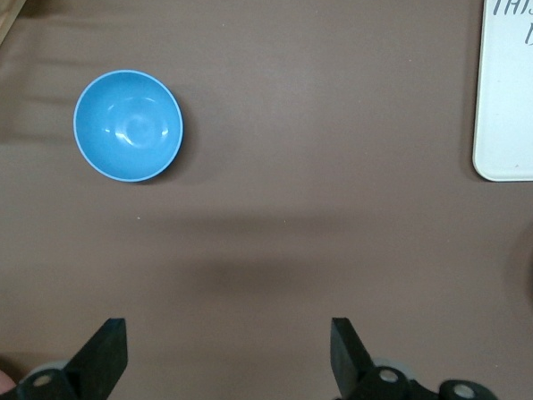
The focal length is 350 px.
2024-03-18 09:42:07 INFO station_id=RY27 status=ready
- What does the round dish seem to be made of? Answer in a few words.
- Smooth, glossy plastic or ceramic
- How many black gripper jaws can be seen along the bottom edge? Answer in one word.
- Two
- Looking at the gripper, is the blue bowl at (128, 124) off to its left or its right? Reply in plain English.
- The blue bowl at (128, 124)? left.
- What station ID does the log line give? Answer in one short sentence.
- The station ID is RY27.
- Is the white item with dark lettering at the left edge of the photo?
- No, the white item with dark lettering is at the right edge of the photo.
